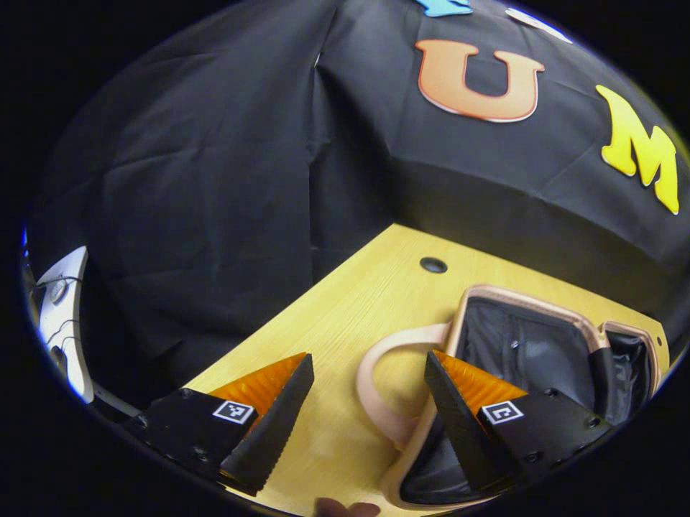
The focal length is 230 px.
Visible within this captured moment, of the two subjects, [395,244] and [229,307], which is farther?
[229,307]

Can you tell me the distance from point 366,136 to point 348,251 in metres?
0.330

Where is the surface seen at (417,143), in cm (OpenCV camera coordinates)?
(13.8, -26.3, 38.6)

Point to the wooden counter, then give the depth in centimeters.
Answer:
(320,323), 21.6 centimeters

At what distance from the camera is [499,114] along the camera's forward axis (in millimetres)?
269

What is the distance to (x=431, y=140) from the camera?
0.368 meters

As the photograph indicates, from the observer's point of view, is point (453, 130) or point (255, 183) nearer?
point (453, 130)

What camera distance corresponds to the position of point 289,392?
94mm

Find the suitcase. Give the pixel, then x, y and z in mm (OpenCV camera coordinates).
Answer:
(528, 352), at (179, 108, 153)

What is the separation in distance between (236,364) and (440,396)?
0.161m

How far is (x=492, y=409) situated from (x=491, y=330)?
159 millimetres

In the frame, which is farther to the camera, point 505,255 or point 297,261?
point 297,261

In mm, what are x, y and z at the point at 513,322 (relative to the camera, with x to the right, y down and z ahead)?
(182, 80, 190)

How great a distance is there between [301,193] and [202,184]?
0.238 meters

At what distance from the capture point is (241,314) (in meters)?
0.580

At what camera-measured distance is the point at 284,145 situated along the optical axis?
44.2cm

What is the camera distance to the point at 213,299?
0.529 m

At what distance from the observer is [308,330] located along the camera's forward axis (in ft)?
0.676

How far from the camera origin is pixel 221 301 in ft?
1.778
